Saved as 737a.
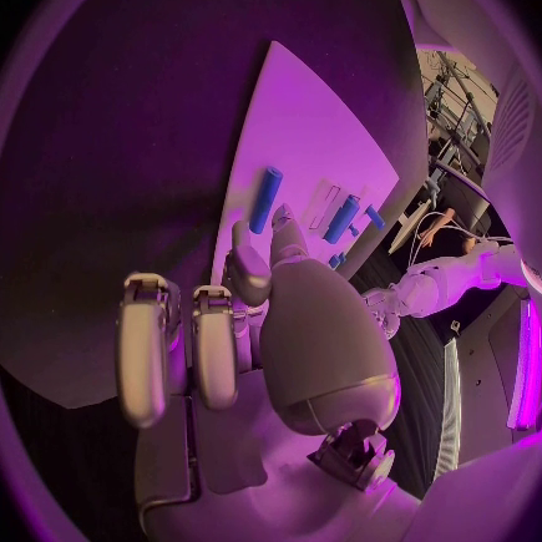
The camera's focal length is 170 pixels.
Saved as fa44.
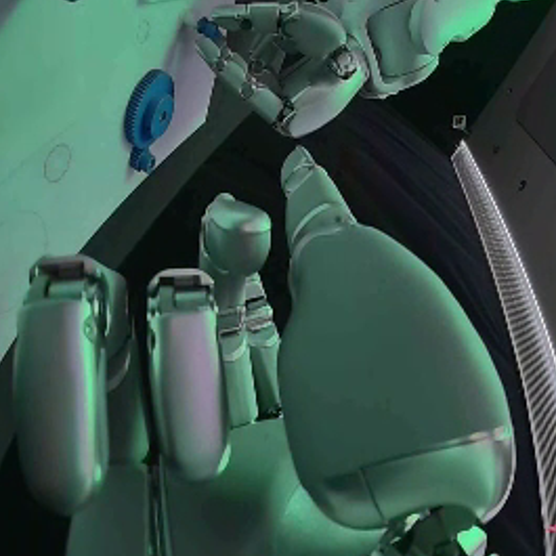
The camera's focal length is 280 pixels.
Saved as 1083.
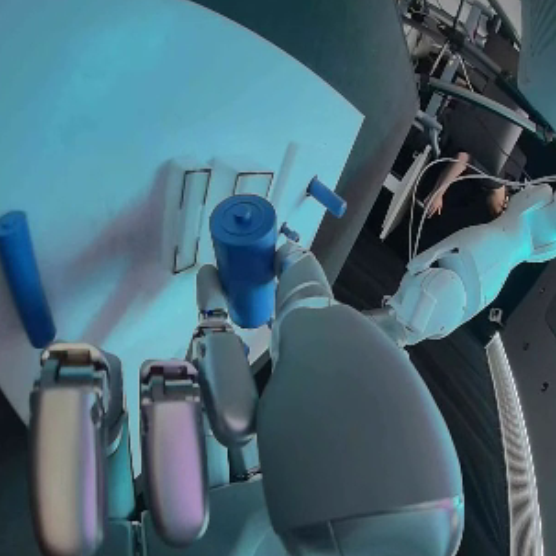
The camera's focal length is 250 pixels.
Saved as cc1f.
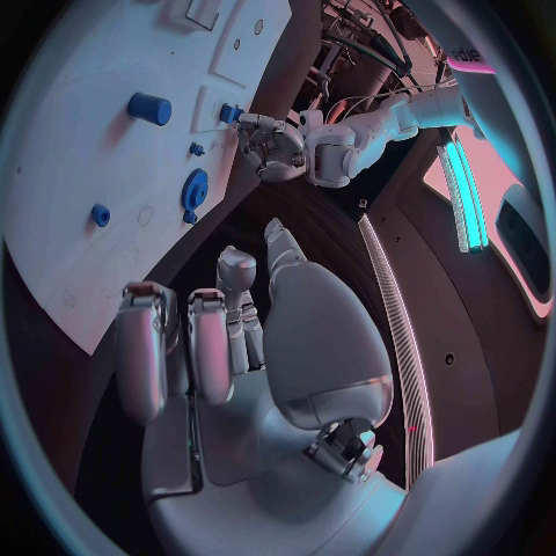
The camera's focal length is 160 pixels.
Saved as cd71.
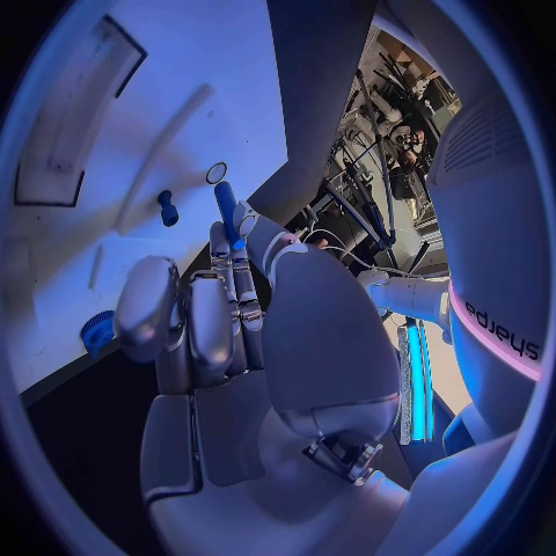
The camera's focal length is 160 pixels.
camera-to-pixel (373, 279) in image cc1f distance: 195.8 cm
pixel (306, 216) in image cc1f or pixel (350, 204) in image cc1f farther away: Pixel (350, 204) in image cc1f
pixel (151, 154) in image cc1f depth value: 11.9 cm
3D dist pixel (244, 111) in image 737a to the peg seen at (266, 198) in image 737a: 5.7 cm
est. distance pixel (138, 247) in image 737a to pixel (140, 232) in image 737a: 1.2 cm
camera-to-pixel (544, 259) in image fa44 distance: 145.1 cm
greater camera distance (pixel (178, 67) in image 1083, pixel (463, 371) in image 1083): Pixel (463, 371) in image 1083
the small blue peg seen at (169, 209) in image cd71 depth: 10.2 cm
